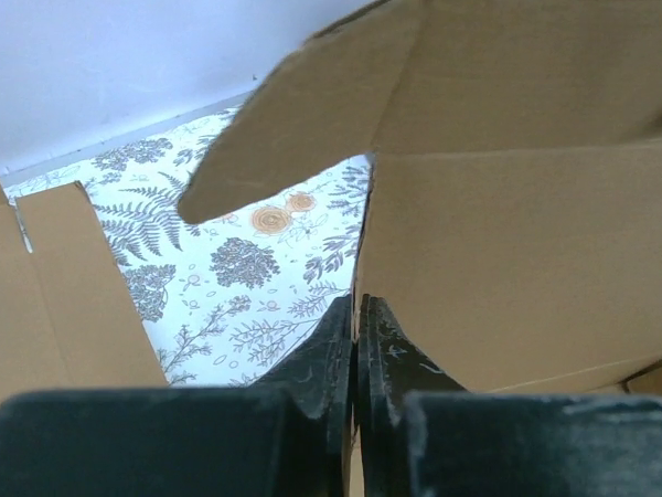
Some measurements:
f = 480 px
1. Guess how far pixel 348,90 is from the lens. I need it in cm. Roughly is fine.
10 centimeters
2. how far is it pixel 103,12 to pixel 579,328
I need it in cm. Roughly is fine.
48 centimeters
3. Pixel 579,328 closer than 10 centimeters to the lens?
no
